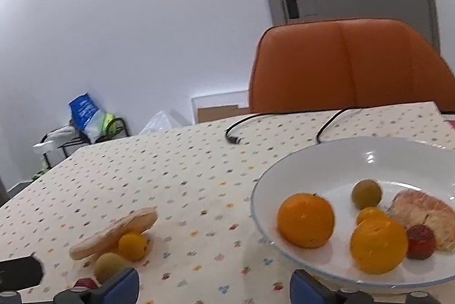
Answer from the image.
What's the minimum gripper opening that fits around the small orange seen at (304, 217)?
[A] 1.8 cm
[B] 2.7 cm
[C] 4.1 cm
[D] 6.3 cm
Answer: C
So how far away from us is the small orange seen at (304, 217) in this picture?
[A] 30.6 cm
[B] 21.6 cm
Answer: B
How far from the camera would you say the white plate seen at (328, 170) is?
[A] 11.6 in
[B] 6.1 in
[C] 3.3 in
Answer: A
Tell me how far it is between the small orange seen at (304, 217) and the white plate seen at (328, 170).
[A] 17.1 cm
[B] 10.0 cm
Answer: B
